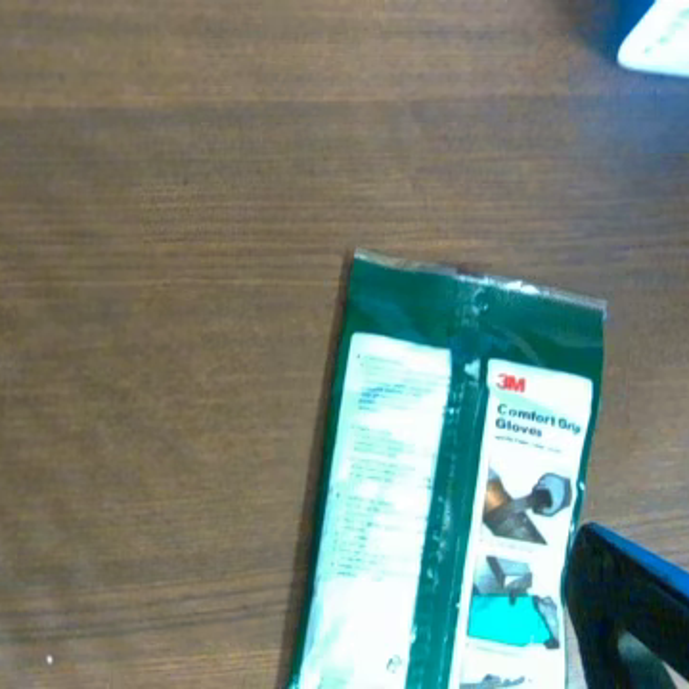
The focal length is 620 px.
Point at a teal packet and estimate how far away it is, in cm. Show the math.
Location: (467, 362)
Opposite edges: (323, 469), (581, 505)
Span in pixels = √((581 − 323)² + (505 − 469)²) = 260 px
Physical span ≈ 13.1 cm
Depth = focal length × physical span ÷ span in pixels = 620 × 13.1 ÷ 260 = 31.2 cm
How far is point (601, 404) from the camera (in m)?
0.33
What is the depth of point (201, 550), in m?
0.30
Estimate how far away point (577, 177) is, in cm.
35.0
